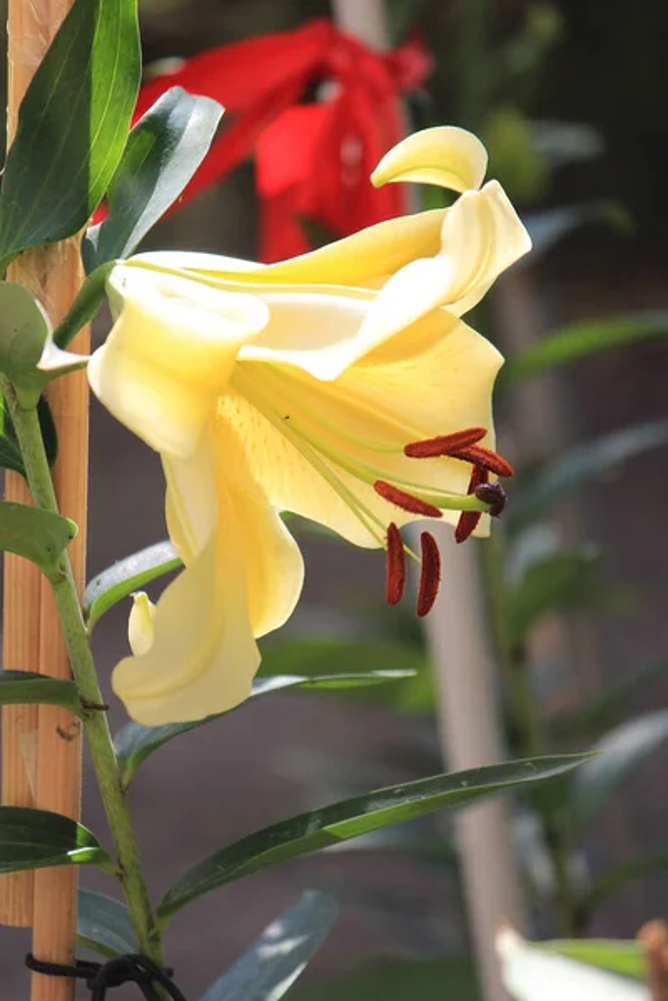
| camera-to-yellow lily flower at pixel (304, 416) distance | 68.4cm |
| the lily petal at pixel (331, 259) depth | 65.8cm |
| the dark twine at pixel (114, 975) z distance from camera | 71.9cm |
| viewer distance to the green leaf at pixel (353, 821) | 69.6cm |
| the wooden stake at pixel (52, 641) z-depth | 72.1cm |
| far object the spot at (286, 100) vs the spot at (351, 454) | the spot at (286, 100) |
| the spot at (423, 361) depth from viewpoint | 68.3cm |
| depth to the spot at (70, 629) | 69.7cm |
